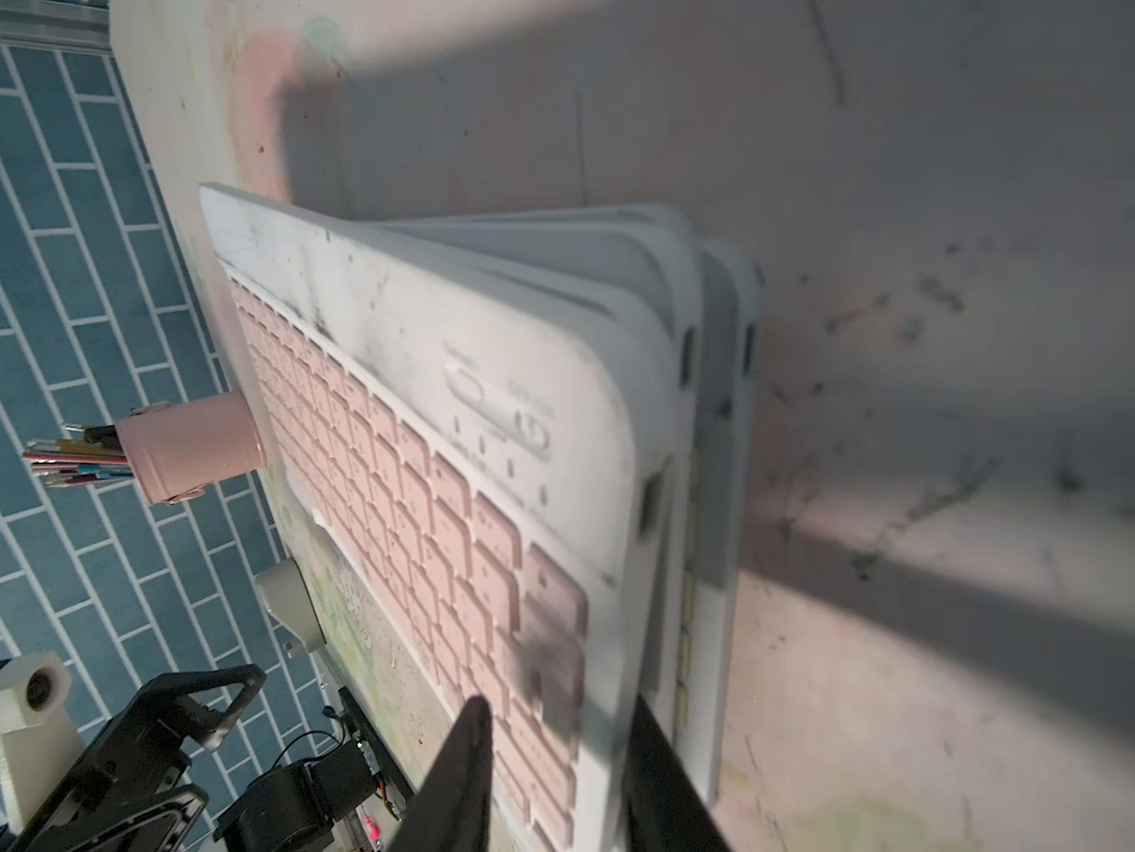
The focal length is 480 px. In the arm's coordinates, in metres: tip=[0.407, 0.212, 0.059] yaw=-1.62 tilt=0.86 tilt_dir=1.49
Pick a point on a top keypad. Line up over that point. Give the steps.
Top keypad: at (437, 459)
Going straight down, the gripper lands at: (543, 714)
Gap right in the image ≈ -0.034 m
Gap up in the image ≈ 0.039 m
Image right, in the arm's axes = (cos(yaw), sin(yaw)) = (cos(-1.62), sin(-1.62)) = (-0.049, -0.999)
Image up, in the arm's axes = (-sin(yaw), cos(yaw)) = (0.999, -0.049)
Move = gap right × image right + gap up × image up = -0.034 × (-0.049, -0.999) + 0.039 × (0.999, -0.049) = (0.041, 0.032) m
Goal = tip + move = (0.407, 0.212) + (0.041, 0.032) = (0.448, 0.244) m
Distance to move = √(0.041² + 0.032²) = 0.052 m
Lined up before moving (within 0.02 m)? 0.052 ≥ 0.02, so no
